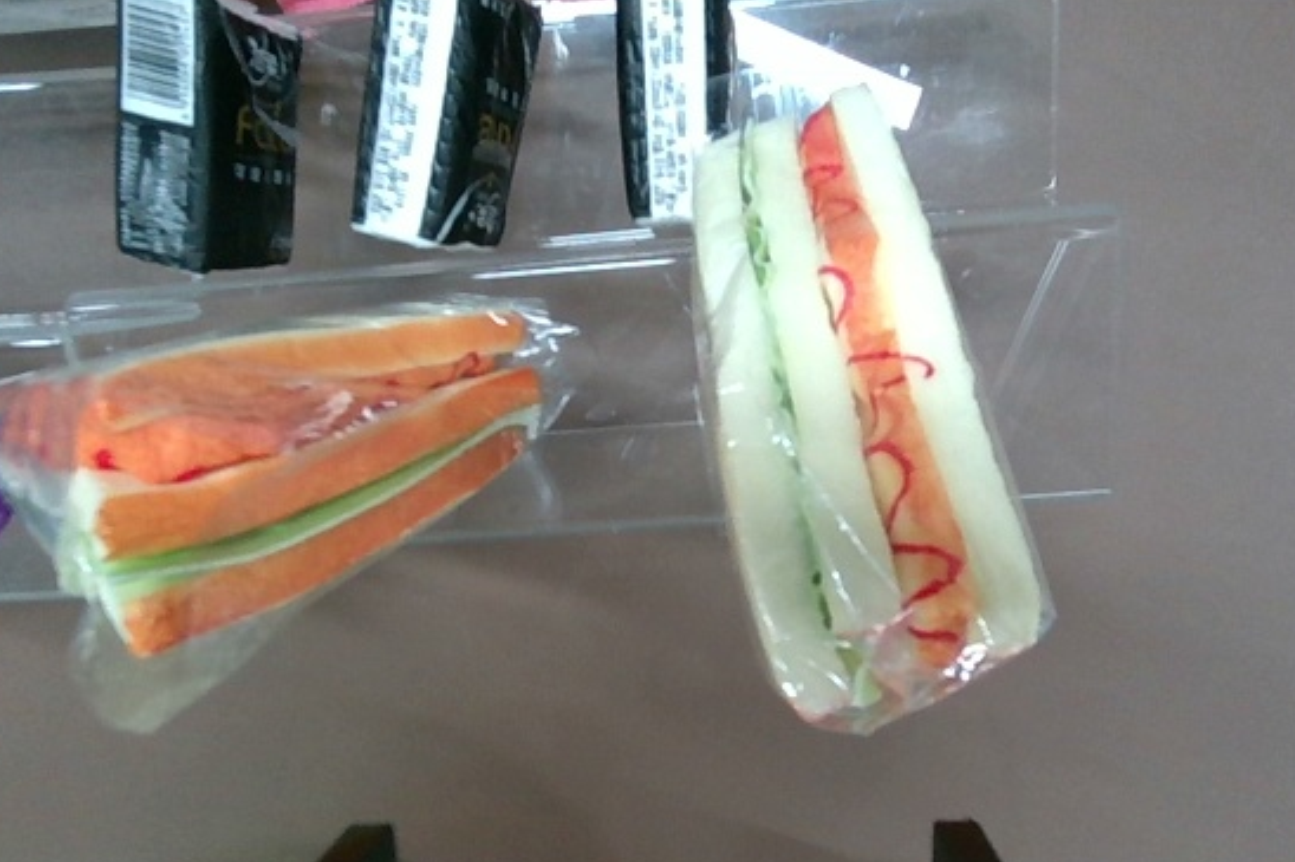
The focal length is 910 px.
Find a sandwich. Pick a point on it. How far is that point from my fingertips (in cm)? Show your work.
Where the fingertips would meet: at (674, 831), depth ≈ 15.5 cm
Sandwich: at (880, 539), depth ≈ 16.2 cm
Ahead = object depth - fingertip depth = 16.2 - 15.5 = 0.7 cm
Right of the fingertips ≈ 3.6 cm
Down from the fingertips ≈ -5.0 cm
Straight-line distance = √(ahead² + right² + down²) = √(0.7² + 3.6² + (-5.0)²) = 6.2 cm
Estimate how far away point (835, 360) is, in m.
0.184
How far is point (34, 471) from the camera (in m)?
0.184
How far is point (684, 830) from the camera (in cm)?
45.6
